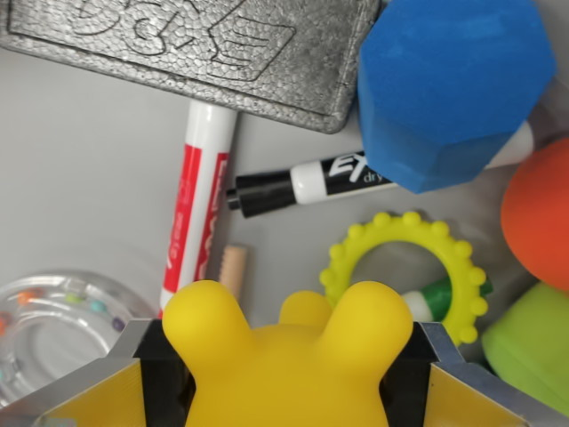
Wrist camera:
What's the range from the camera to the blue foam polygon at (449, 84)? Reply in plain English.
Estimated at 12.9 centimetres.
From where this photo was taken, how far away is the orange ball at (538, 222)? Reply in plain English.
Maybe 16.0 centimetres.
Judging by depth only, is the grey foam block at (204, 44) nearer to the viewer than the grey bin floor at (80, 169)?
Yes
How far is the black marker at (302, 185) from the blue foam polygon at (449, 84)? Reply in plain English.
About 7.1 centimetres, straight-line.
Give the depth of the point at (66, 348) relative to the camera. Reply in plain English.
About 21.9 centimetres from the camera.
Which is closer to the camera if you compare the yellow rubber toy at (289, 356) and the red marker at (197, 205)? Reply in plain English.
The yellow rubber toy is closer.
